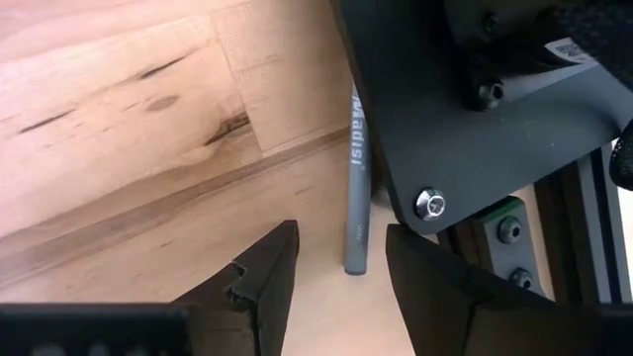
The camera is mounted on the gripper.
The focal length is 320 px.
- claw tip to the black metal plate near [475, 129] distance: 5.3cm
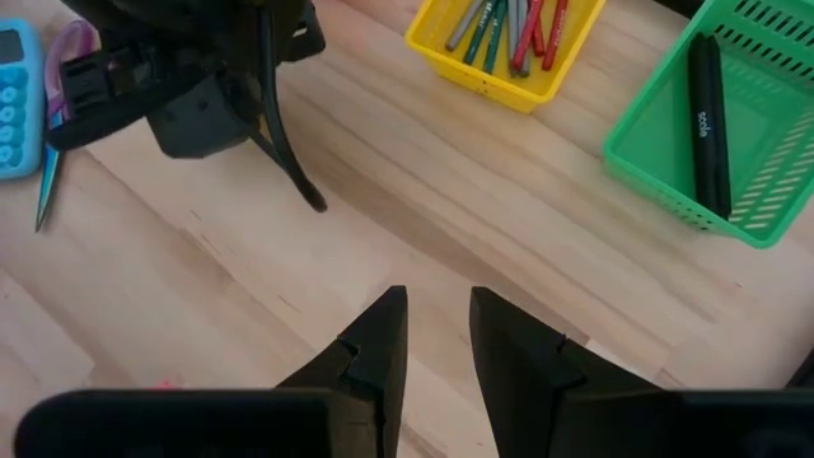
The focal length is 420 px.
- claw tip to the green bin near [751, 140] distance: 32.1cm
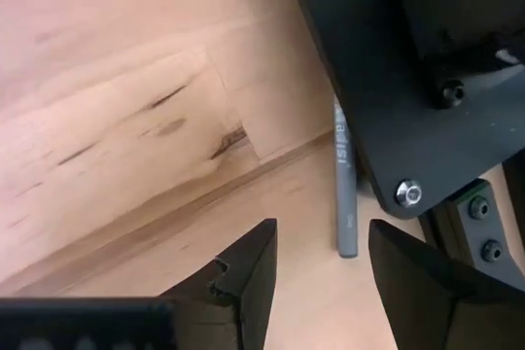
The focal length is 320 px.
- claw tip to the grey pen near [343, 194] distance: 1.6cm
